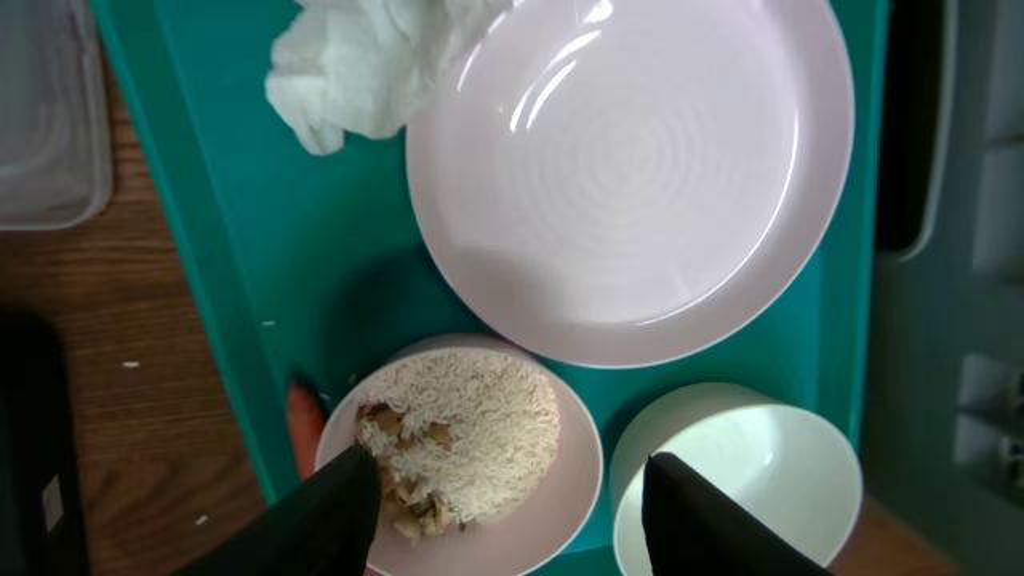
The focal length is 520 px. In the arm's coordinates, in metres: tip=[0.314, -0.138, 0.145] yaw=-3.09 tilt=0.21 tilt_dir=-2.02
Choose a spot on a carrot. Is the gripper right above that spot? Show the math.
Carrot: at (304, 432)
Going straight down, the gripper lands at: (480, 281)
Offset right in the picture ≈ -0.081 m
Offset up in the picture ≈ -0.071 m
Picture right, in the arm's axes = (cos(yaw), sin(yaw)) = (cos(-3.09), sin(-3.09)) = (-0.999, -0.052)
Picture up, in the arm's axes = (-sin(yaw), cos(yaw)) = (0.052, -0.999)
Move = offset right * picture right + offset up * picture up = -0.081 * (-0.999, -0.052) + (-0.071) * (0.052, -0.999) = (0.077, 0.075) m
New position = tip + move = (0.314, -0.138) + (0.077, 0.075) = (0.391, -0.063) m
Distance to move = sqrt(0.077^2 + 0.075^2) = 0.107 m
Lined up (within 0.02 m)? 0.107 >= 0.02, so no
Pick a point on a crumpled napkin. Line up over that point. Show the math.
Crumpled napkin: at (360, 64)
Going straight down, the gripper lands at: (480, 281)
Offset right in the picture ≈ -0.043 m
Offset up in the picture ≈ 0.084 m
Picture right, in the arm's axes = (cos(yaw), sin(yaw)) = (cos(-3.09), sin(-3.09)) = (-0.999, -0.052)
Picture up, in the arm's axes = (-sin(yaw), cos(yaw)) = (0.052, -0.999)
Move = offset right * picture right + offset up * picture up = -0.043 * (-0.999, -0.052) + 0.084 * (0.052, -0.999) = (0.047, -0.082) m
New position = tip + move = (0.314, -0.138) + (0.047, -0.082) = (0.361, -0.220) m
Distance to move = sqrt(0.047^2 + (-0.082)^2) = 0.095 m
Lined up before moving (within 0.02 m)? 0.095 >= 0.02, so no
